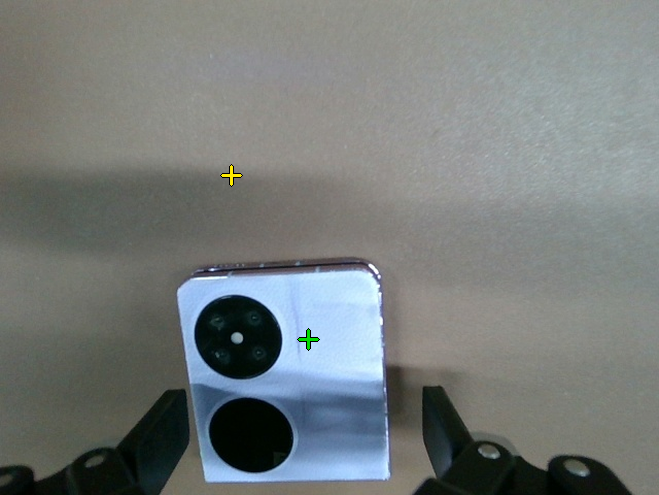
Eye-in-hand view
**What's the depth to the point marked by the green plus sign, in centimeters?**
roughly 13.8cm

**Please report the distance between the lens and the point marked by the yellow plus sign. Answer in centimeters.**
roughly 14.5cm

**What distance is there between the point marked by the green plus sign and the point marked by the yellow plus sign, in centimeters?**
roughly 6.5cm

